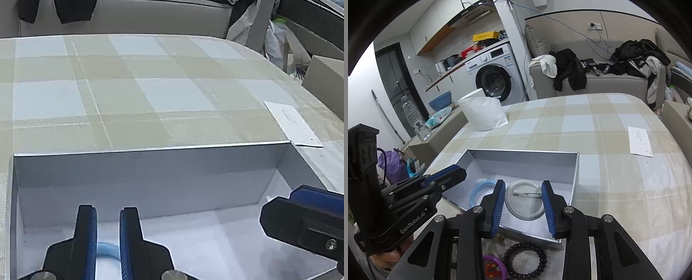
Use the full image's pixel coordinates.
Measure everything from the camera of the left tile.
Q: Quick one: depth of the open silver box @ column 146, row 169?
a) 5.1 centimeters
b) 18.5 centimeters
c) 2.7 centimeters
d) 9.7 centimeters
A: b
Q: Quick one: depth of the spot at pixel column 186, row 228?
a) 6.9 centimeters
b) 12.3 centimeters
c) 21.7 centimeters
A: c
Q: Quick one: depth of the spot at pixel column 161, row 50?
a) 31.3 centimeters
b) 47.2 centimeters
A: b
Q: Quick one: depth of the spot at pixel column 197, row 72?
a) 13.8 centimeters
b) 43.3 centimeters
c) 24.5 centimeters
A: b
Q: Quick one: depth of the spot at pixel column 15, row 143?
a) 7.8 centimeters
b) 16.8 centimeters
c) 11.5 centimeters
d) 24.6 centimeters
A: d
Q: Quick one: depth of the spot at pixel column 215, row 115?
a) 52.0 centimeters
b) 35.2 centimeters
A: b
